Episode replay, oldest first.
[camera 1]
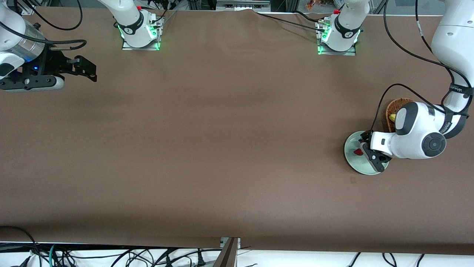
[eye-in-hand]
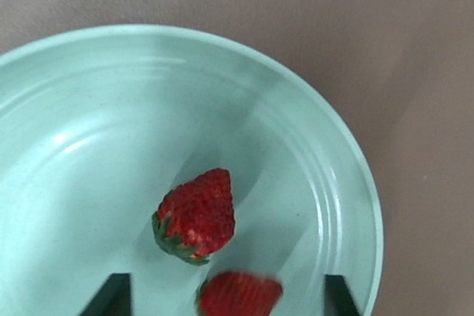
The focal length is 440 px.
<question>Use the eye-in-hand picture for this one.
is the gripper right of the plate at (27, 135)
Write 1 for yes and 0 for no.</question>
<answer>1</answer>
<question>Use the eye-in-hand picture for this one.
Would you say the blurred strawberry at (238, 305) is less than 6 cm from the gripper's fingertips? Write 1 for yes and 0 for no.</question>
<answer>1</answer>
